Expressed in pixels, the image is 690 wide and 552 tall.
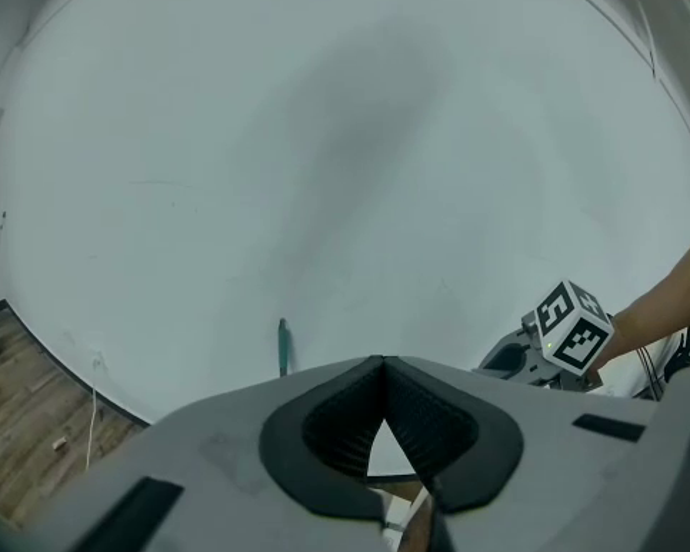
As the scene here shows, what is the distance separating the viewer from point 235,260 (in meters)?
0.453

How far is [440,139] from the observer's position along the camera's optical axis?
0.357 m

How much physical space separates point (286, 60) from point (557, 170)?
0.691m

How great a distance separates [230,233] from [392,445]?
30.45 inches

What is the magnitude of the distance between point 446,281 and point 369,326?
0.202 meters

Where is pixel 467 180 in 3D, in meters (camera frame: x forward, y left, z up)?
(0.378, -0.255, 0.198)

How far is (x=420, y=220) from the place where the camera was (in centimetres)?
41.0

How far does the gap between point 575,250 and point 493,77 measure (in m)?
0.514

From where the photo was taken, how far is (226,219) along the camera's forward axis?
0.427m

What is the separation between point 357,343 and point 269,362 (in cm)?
22.9

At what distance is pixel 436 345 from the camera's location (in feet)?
1.621

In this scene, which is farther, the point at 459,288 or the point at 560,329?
the point at 459,288

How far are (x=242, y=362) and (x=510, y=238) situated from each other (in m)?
0.731

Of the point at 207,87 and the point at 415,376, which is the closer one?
the point at 415,376

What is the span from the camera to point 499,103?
0.315 metres

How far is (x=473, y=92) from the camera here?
1.034ft

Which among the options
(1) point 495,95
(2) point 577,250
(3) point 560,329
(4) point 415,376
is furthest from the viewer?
(2) point 577,250

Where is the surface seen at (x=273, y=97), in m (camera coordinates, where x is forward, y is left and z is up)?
(0.347, 0.157, 0.350)

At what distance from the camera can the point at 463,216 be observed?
0.401 metres

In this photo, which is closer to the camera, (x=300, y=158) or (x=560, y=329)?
(x=560, y=329)

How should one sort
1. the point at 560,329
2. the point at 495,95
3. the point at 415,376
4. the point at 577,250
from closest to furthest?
the point at 415,376 → the point at 560,329 → the point at 495,95 → the point at 577,250

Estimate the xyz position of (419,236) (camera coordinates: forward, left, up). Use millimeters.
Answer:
(420, -152, 80)

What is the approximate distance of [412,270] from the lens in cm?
44.2
